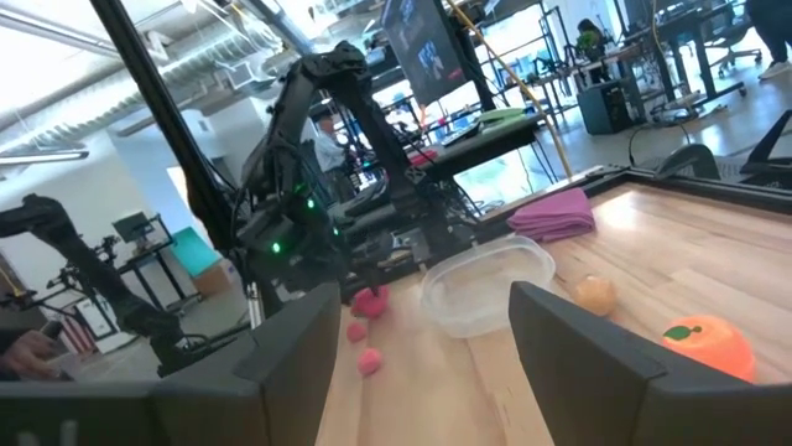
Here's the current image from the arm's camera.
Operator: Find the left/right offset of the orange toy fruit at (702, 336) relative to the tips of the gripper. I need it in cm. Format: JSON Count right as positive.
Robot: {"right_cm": 21.0}
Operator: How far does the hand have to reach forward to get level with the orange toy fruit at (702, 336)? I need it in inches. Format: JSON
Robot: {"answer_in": 5.6}
